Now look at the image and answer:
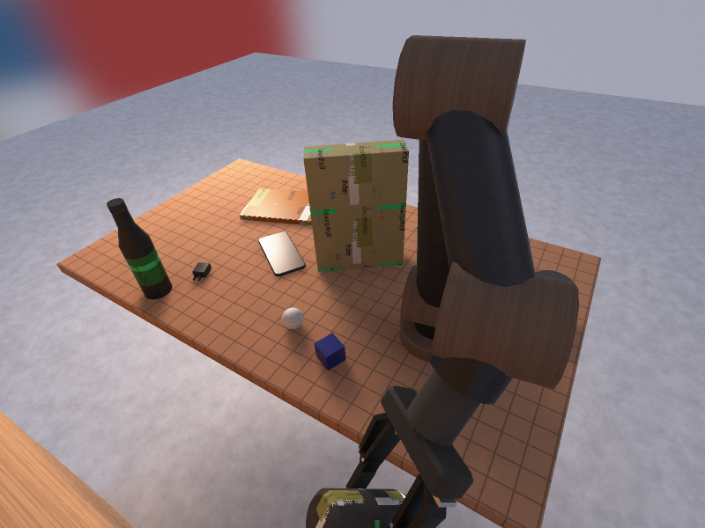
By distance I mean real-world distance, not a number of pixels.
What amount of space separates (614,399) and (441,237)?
58.41 inches

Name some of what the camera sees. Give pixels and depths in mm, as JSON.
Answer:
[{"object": "box", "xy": [358, 203], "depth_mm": 820}, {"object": "ball", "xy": [293, 318], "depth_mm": 775}, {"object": "book", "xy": [278, 207], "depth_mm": 1124}, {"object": "block", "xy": [330, 351], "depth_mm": 708}]

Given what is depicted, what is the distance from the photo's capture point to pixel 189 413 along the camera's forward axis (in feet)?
5.23

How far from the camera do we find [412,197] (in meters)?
2.76

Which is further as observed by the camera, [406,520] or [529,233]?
[529,233]

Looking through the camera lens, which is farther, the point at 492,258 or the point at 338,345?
the point at 338,345

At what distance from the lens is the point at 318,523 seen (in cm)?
43.4

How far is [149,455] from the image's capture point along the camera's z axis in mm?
1471

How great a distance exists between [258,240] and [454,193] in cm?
72.5

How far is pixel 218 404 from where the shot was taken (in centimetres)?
161.7

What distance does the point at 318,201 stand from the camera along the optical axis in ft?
2.65

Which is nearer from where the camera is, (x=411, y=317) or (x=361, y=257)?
(x=411, y=317)

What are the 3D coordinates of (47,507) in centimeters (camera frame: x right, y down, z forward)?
(-21.6, 17.2, 28.3)

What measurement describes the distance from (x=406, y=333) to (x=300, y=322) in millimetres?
207

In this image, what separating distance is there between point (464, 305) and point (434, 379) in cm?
9.4

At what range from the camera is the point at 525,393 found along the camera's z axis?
0.67m

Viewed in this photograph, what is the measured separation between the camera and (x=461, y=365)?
14.57 inches

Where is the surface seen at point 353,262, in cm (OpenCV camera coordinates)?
(0.3, -0.3, 92.1)
